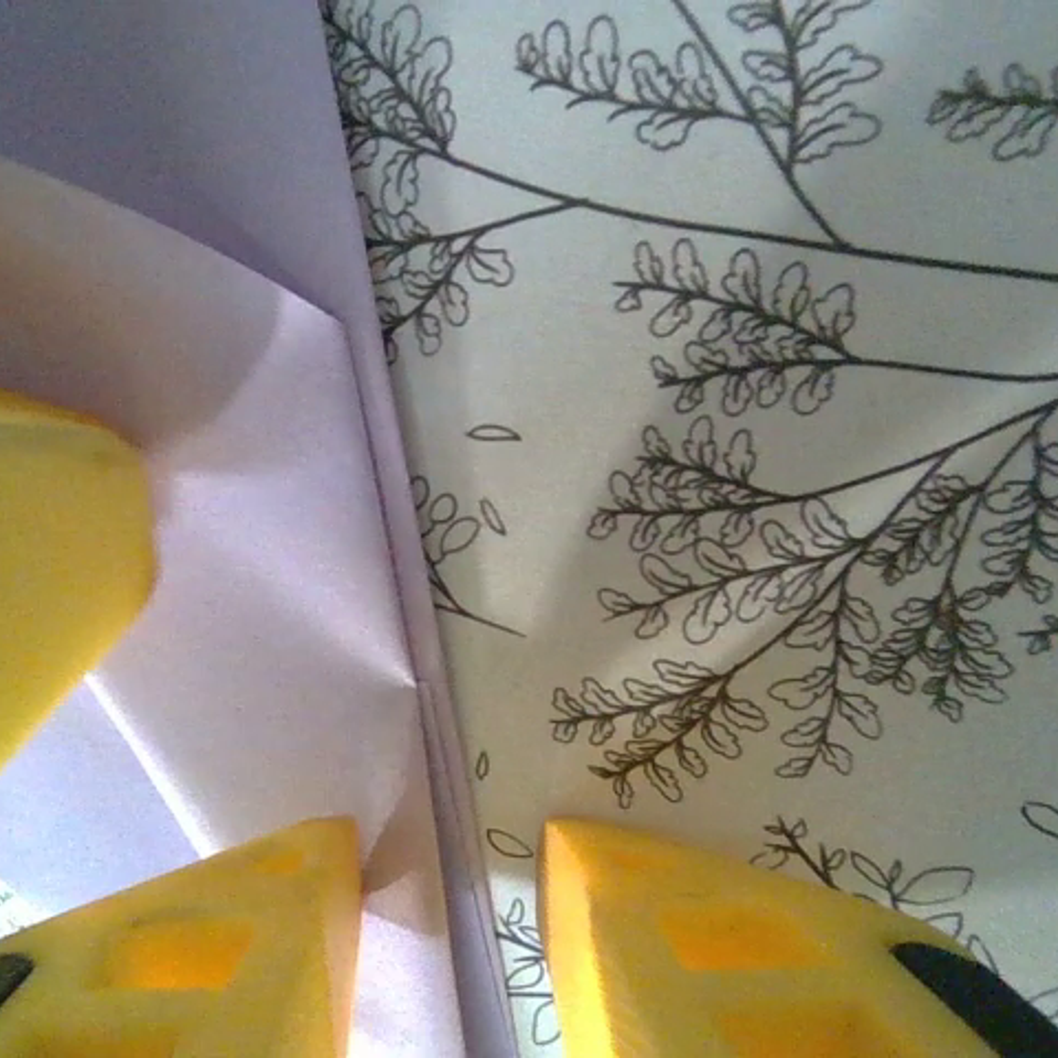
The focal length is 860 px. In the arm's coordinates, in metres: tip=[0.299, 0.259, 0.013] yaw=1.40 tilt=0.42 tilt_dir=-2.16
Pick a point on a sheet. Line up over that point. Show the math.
Sheet: at (285, 596)
Going straight down, the gripper lands at: (463, 844)
Error right in the image ≈ -0.020 m
Error up in the image ≈ 0.027 m
Image right, in the arm's axes = (cos(yaw), sin(yaw)) = (cos(1.40), sin(1.40)) = (0.170, 0.985)
Image up, in the arm's axes = (-sin(yaw), cos(yaw)) = (-0.985, 0.170)
Move = error right * image right + error up * image up = -0.020 * (0.170, 0.985) + 0.027 * (-0.985, 0.170) = (-0.030, -0.015) m
New position = tip + move = (0.299, 0.259) + (-0.030, -0.015) = (0.269, 0.244) m
Distance to move = sqrt((-0.030)^2 + (-0.015)^2) = 0.034 m
Lined up before the move (within 0.02 m)? 0.034 >= 0.02, so no
